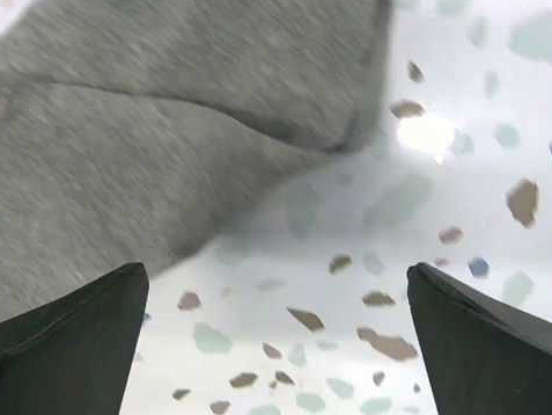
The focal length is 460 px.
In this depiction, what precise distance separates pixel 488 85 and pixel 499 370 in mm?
98

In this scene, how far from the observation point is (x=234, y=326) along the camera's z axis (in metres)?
0.20

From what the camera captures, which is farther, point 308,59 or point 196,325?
point 196,325

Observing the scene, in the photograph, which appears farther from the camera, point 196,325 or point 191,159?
point 196,325

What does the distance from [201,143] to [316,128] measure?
40mm

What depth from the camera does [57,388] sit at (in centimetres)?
9.0

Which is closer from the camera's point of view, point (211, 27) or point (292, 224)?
point (211, 27)

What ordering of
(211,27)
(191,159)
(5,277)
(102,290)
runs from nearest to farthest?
(102,290) < (211,27) < (191,159) < (5,277)

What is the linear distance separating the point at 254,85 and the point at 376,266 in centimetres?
8.5

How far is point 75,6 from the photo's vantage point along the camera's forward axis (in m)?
0.14

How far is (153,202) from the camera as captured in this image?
170 mm

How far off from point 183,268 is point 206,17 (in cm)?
9.5

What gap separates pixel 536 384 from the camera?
0.247 feet

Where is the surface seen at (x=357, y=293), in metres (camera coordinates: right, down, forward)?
(0.034, 0.036, 0.188)

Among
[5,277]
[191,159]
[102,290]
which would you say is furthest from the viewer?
[5,277]

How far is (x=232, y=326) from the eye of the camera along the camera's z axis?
0.648 ft

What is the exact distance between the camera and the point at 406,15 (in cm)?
14.0

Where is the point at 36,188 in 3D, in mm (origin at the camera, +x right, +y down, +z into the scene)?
(-89, -7, 169)

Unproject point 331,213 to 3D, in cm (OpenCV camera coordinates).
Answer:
(2.1, 0.2, 17.1)

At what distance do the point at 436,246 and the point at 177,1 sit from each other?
127 mm

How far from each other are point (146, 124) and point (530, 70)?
0.13 meters

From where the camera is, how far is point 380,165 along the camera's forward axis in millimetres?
162

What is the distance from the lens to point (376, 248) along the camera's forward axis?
0.18m
